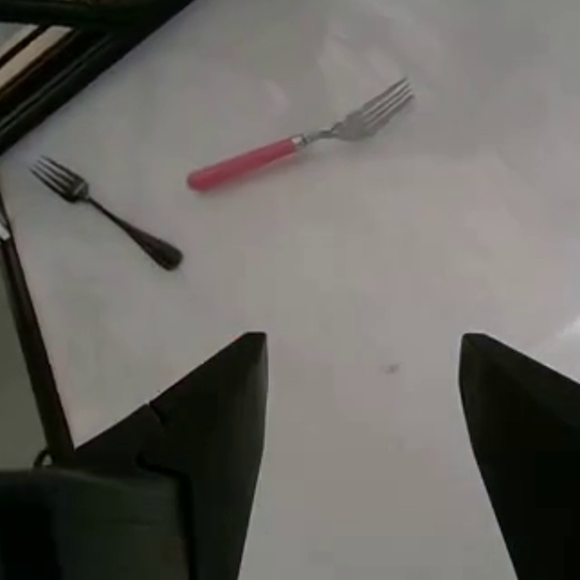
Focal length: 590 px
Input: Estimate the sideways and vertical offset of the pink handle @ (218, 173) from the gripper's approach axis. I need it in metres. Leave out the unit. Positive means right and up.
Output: -0.088, -0.047
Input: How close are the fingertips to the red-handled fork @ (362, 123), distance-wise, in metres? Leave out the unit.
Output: 0.372
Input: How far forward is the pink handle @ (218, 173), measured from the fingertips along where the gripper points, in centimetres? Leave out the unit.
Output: 37.9
